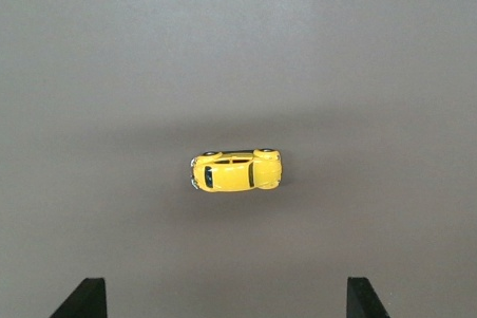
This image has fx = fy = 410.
Moving straight along its axis, the tool tip reaches the level of the yellow beetle car after 309 millimetres.
